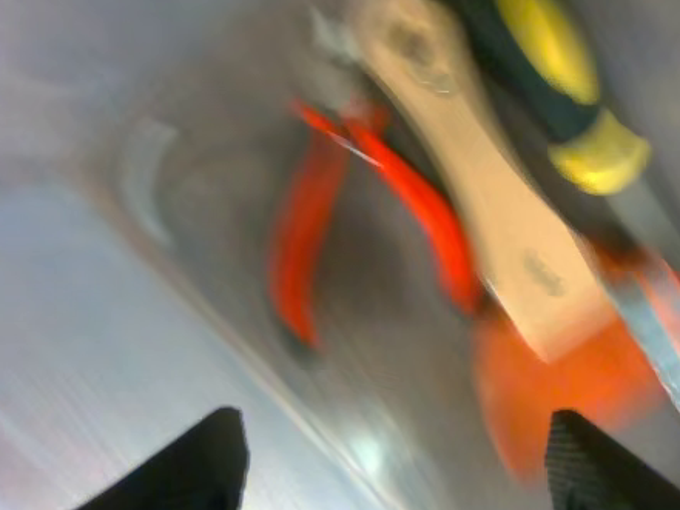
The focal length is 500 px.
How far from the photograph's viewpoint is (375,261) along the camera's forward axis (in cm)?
18.5

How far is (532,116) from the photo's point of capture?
15.9cm

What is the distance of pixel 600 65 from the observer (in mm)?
169

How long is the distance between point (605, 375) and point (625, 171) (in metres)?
0.082

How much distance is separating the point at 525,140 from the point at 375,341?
92mm

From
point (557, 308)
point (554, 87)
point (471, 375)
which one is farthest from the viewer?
point (471, 375)

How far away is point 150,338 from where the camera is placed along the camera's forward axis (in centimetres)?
18.9

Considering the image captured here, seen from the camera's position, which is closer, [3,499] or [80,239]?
[80,239]

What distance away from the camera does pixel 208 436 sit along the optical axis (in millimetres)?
82

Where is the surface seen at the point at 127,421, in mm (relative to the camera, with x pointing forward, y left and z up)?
(197, 79, -62)

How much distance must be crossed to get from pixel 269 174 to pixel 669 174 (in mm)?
151

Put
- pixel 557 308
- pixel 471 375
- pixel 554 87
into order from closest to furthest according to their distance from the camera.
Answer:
pixel 554 87 → pixel 557 308 → pixel 471 375

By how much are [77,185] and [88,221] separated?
0.012m

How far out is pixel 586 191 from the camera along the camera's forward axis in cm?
17.8

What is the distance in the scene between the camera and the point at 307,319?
18.9cm

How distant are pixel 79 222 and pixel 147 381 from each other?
0.062m

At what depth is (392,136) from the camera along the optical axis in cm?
17.0

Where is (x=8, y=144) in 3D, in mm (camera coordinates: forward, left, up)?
(172, 106, 36)

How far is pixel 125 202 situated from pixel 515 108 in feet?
0.443

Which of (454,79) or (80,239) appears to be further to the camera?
(80,239)

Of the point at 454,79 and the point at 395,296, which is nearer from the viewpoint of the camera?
the point at 454,79

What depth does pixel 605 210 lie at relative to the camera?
181mm

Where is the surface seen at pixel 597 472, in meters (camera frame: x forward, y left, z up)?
(0.068, -0.037, -0.031)
